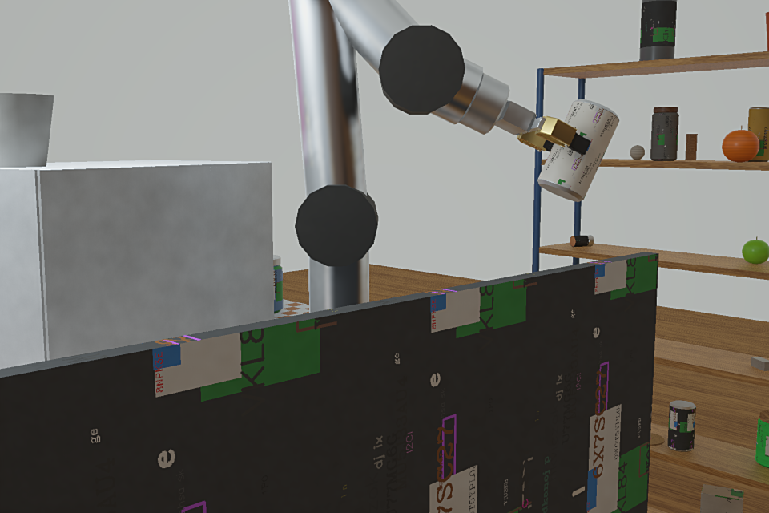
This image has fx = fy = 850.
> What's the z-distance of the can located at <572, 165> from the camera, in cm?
109.1
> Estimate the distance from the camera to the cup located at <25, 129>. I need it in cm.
94.7
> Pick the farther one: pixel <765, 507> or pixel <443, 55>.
pixel <765, 507>
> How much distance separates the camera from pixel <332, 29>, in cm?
106.6
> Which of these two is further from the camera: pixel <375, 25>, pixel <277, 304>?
pixel <277, 304>
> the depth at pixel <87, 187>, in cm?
92.3
